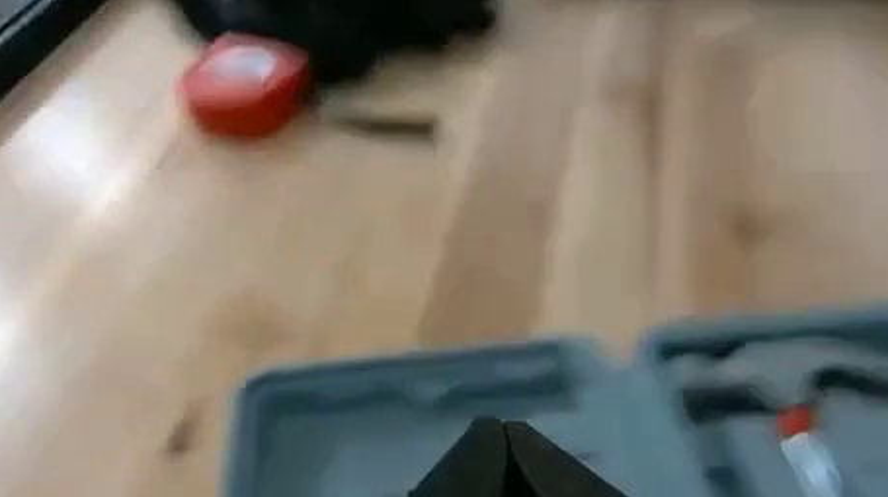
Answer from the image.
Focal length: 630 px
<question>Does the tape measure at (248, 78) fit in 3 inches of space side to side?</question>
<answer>yes</answer>
